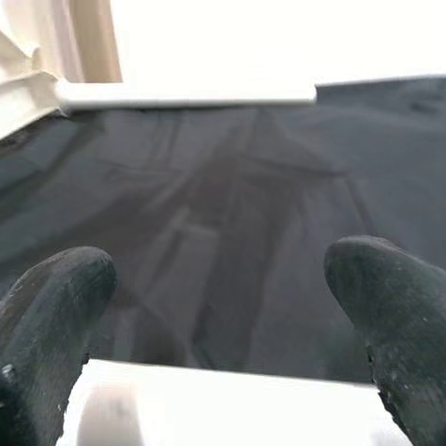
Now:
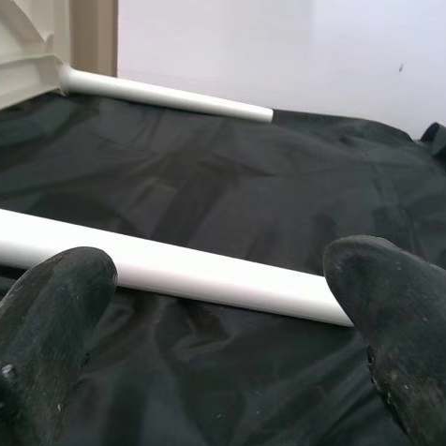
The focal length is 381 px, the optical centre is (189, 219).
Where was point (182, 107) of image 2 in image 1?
[203, 104]
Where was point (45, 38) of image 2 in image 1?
[29, 54]
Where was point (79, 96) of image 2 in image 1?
[82, 113]
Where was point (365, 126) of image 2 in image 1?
[439, 84]
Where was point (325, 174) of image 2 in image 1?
[422, 163]
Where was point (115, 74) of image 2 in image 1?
[120, 79]
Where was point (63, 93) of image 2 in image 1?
[64, 113]
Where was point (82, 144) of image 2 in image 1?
[86, 176]
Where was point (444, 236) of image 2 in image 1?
out of view
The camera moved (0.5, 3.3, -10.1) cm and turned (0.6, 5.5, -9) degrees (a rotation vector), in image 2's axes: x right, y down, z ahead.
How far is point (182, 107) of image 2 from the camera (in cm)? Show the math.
In image 1: (203, 104)
Lens distortion: small
With the camera's turn undone = (203, 104) rotated by (-0.6, -5.5, 9) degrees = (184, 109)
Parallax in x = 184 - 182 = 2 px, too small to triangulate
Depth by eye ≈ 61.0 cm
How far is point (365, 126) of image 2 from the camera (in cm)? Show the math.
In image 1: (439, 84)
Lens distortion: small
With the camera's turn undone = (439, 84) rotated by (-0.6, -5.5, 9) degrees = (405, 132)
Parallax in x = 405 - 365 = 40 px
Pixels from centre = 405 - 189 = 216 px
Depth = (focal length * move right - pixels from centre * move ahead) / parallax = (381 * 0.5 - 216 * (-10.1)) / 40 = (190.5 - (-2181.6)) / 40 = 2372.1 / 40 = 59.3 cm
